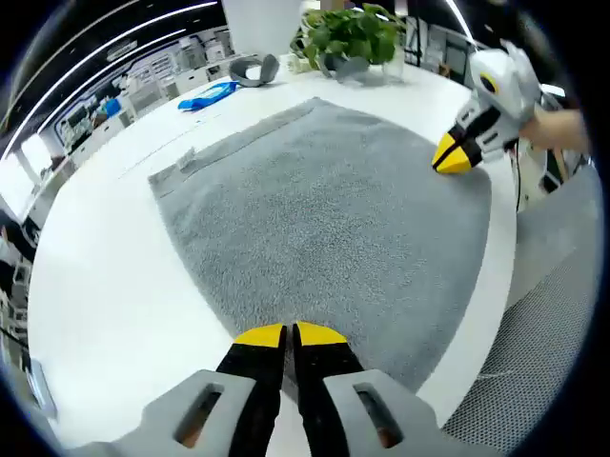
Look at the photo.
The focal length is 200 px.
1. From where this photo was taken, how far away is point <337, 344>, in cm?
About 8.2 centimetres.
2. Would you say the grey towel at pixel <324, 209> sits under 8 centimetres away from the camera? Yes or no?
No.
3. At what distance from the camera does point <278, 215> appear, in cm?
About 17.6 centimetres.
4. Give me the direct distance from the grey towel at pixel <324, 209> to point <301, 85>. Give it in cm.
About 46.9 centimetres.
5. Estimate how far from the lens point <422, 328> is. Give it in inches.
About 4.4 inches.
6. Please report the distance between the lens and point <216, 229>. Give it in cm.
About 17.1 centimetres.
